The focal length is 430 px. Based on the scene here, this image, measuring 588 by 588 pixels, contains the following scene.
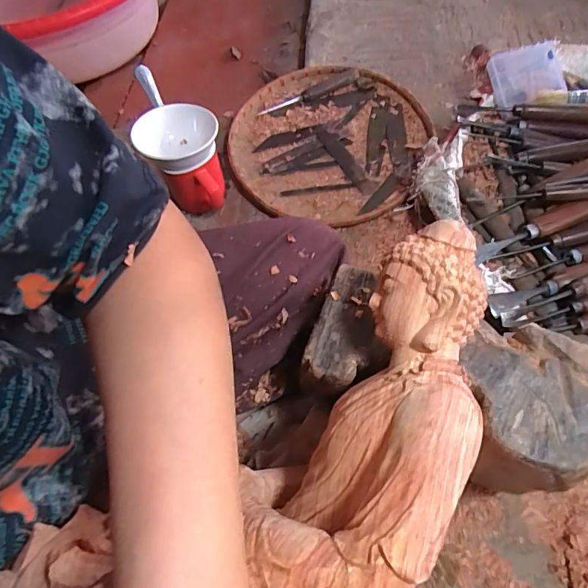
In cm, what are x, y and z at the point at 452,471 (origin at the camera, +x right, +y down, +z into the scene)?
(7.6, 8.2, 20.9)

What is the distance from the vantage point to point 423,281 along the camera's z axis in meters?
0.263

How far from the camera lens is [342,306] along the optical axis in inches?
13.31

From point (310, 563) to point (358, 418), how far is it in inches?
2.74

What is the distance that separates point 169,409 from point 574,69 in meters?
0.641

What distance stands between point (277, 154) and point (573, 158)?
385mm

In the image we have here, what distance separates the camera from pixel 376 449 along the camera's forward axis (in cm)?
23.6

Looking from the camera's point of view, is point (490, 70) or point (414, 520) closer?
point (414, 520)

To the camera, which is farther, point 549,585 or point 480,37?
point 480,37

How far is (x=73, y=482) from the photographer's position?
32.5 cm

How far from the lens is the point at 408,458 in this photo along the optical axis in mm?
214

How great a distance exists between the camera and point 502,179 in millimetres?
484

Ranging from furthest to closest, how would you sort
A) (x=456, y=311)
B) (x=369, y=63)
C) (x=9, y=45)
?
(x=369, y=63)
(x=456, y=311)
(x=9, y=45)

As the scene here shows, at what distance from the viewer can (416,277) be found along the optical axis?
26.5 cm

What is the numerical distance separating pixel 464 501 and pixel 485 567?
5.0 centimetres

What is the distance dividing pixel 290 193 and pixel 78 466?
393 millimetres

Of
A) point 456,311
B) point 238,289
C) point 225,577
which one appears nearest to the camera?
point 225,577

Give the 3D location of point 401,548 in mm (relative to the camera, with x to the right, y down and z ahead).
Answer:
(48, 109, 198)

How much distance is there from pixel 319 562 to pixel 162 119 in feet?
1.604

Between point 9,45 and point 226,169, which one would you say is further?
point 226,169

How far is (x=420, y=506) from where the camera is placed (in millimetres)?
204

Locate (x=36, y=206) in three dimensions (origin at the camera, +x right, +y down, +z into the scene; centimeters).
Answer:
(-11.0, -3.9, 19.2)

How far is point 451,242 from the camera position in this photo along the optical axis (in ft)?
0.890
